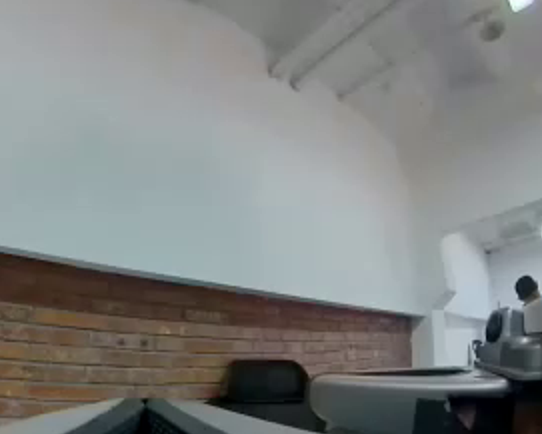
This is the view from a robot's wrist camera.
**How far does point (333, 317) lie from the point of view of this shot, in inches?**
About 69.7 inches.

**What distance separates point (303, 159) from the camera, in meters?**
About 1.802 meters.

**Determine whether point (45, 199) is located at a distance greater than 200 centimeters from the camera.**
Nope.

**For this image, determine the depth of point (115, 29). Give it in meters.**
About 1.129 meters.

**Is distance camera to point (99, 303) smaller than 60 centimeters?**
Nope.

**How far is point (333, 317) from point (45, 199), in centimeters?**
About 159.7 centimeters.

